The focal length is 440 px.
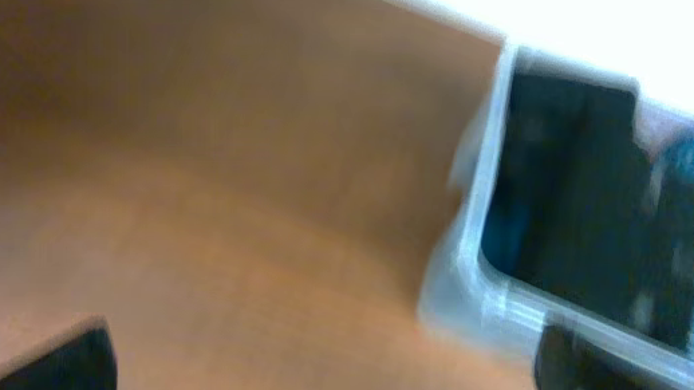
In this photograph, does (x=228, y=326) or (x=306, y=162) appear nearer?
(x=228, y=326)

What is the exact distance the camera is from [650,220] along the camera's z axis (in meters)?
0.336

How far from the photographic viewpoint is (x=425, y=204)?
0.460 metres

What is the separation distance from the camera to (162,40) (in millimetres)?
485

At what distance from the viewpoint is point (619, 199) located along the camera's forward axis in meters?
0.341

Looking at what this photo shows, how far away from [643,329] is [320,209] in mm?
272

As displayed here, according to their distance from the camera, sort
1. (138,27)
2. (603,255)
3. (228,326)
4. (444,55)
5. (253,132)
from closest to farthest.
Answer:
(603,255) → (228,326) → (253,132) → (138,27) → (444,55)

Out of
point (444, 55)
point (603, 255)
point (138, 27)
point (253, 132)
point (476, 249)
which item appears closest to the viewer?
point (476, 249)

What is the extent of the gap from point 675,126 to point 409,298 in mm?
307

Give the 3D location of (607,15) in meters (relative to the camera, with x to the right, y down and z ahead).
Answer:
(0.355, -0.245, 0.600)

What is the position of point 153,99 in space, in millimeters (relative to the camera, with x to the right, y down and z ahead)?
(-202, -99, 443)

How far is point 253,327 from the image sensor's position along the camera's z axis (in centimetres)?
35.7

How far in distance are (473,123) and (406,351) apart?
0.292 meters

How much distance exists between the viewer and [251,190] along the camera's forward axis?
1.372 ft

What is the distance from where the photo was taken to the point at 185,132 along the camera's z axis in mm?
433

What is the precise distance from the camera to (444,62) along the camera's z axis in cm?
58.2

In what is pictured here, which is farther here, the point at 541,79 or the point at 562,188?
the point at 541,79

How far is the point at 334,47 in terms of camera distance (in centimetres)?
54.6

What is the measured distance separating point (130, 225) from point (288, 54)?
10.78 inches

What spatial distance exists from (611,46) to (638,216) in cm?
40.9

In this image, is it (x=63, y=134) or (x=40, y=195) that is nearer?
(x=40, y=195)

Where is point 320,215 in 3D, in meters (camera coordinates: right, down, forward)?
(-0.026, 0.019, 0.424)

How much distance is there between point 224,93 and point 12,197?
0.220 meters
